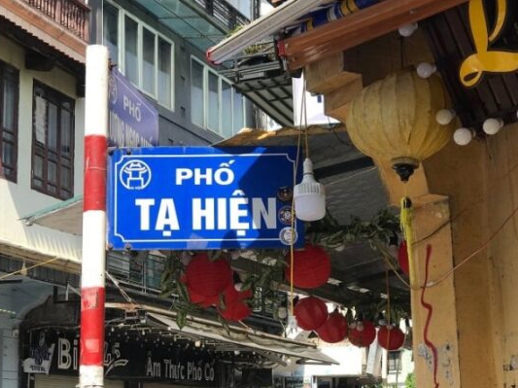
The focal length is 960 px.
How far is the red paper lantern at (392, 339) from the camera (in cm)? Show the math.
Endpoints: (377, 338), (405, 338)
Real size ~ 27.7 cm
Size in pixels = 405 - 377 = 28 px
Distance = focal length * real size / size in pixels = 960 * 27.7 / 28 = 949.7 cm
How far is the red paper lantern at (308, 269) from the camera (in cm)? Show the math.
Endpoints: (285, 267), (331, 267)
Real size ~ 31.3 cm
Size in pixels = 331 - 285 = 46 px
Distance = focal length * real size / size in pixels = 960 * 31.3 / 46 = 653.2 cm
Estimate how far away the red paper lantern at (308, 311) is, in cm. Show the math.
Endpoints: (293, 313), (328, 313)
Real size ~ 31.3 cm
Size in pixels = 328 - 293 = 35 px
Distance = focal length * real size / size in pixels = 960 * 31.3 / 35 = 858.5 cm
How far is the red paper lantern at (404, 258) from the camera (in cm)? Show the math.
Endpoints: (402, 240), (405, 274)
Real size ~ 22.7 cm
Size in pixels = sqrt((405 - 402)**2 + (274 - 240)**2) = 34 px
Distance = focal length * real size / size in pixels = 960 * 22.7 / 34 = 640.9 cm
